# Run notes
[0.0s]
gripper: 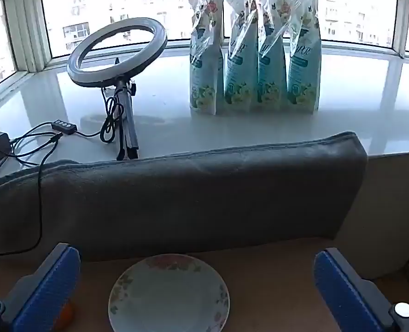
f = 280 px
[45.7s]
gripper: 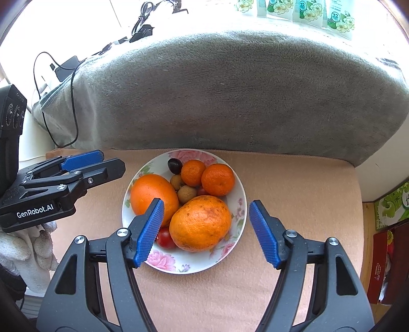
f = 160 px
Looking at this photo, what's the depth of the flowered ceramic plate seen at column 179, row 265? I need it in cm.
16.2cm
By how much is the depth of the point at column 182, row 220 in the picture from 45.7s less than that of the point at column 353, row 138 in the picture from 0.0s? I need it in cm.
25.4cm
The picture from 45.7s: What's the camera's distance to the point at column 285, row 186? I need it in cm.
20.8cm
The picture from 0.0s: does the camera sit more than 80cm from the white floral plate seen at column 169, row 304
no
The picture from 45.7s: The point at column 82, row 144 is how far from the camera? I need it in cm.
32.0cm
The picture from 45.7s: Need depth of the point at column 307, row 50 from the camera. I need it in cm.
8.6cm
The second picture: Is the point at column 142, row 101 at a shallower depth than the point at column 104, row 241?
no
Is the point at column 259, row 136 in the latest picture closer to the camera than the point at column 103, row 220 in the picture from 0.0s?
yes
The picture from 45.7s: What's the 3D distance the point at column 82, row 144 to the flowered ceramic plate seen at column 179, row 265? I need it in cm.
37.3cm
